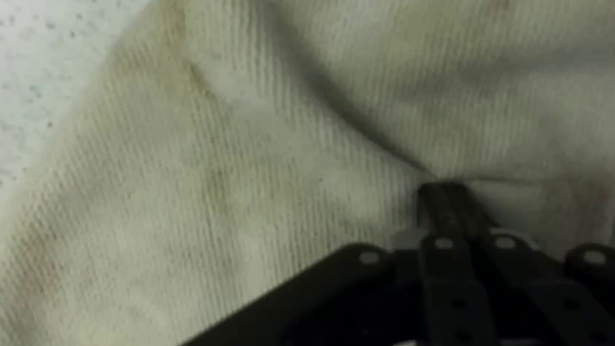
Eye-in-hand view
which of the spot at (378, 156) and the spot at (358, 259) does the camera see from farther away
spot at (378, 156)
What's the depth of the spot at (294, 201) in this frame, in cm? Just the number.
16.5
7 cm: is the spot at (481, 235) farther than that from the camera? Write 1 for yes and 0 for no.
1
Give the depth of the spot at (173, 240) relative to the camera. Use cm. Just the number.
17.3
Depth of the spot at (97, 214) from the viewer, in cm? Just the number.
17.2
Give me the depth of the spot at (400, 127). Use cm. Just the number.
15.5
